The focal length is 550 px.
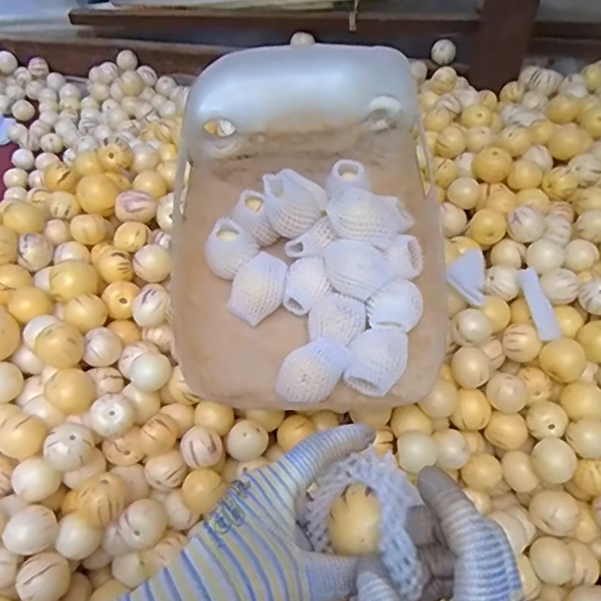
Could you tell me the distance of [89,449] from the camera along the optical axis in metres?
0.680

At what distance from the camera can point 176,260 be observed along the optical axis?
0.723 m

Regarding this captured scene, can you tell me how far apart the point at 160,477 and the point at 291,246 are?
357 mm

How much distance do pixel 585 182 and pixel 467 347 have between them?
37.7 centimetres

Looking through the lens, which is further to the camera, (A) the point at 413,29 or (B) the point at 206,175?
(A) the point at 413,29

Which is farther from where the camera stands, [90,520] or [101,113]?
[101,113]

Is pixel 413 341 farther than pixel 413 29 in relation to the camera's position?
No

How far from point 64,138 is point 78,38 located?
355 mm

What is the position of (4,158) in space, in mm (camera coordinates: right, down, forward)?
(-791, -380, 1467)

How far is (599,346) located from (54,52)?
165.1 centimetres

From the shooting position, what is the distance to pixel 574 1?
1163 mm

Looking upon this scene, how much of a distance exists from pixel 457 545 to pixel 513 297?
643 millimetres

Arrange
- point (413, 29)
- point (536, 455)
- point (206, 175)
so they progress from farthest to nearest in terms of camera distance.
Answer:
point (413, 29), point (206, 175), point (536, 455)

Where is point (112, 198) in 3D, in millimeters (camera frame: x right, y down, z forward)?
(-320, -174, 935)

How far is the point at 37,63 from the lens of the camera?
5.380ft

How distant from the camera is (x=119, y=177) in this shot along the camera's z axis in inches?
38.20

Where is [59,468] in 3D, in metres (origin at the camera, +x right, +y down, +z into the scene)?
(-0.294, 0.205, 0.670)

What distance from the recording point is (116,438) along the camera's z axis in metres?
0.724

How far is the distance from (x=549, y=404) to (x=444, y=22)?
94.5 centimetres

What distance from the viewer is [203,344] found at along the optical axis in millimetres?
727

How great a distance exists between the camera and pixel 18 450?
687 millimetres

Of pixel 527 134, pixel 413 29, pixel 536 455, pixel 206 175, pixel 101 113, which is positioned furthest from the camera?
pixel 101 113

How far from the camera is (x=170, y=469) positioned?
718 mm
